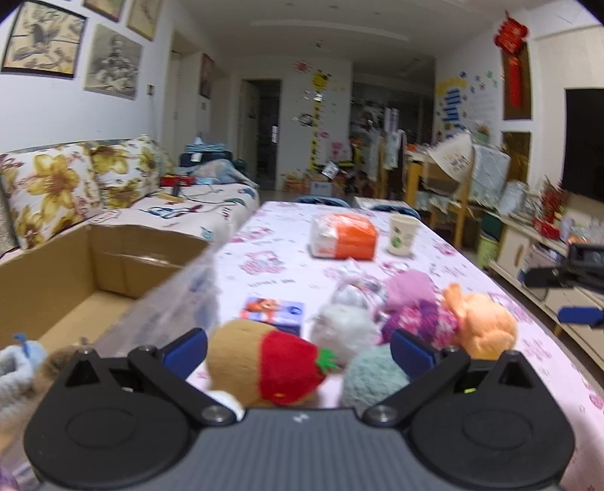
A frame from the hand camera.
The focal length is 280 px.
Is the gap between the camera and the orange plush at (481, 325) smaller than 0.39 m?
Yes
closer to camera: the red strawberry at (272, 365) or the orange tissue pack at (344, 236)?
The red strawberry is closer to the camera.
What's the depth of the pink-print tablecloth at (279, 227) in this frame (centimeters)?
Maybe 68.2 cm.
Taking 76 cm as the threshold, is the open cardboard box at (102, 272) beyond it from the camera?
No
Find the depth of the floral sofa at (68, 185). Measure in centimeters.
About 71.8 cm.
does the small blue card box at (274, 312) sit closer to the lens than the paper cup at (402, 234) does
Yes
